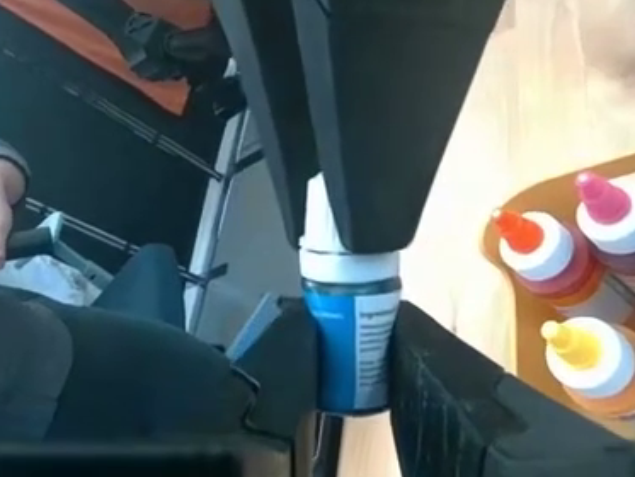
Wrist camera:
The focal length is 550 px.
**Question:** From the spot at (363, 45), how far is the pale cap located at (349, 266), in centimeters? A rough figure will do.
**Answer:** 3 cm

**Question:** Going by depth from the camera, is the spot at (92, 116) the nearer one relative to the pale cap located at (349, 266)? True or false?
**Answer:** false

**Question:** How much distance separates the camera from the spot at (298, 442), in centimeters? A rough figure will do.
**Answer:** 7 cm

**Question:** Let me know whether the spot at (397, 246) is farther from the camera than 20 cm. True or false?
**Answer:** false

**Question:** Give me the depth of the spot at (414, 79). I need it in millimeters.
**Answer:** 85 mm

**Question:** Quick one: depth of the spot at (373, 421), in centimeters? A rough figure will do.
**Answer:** 39 cm

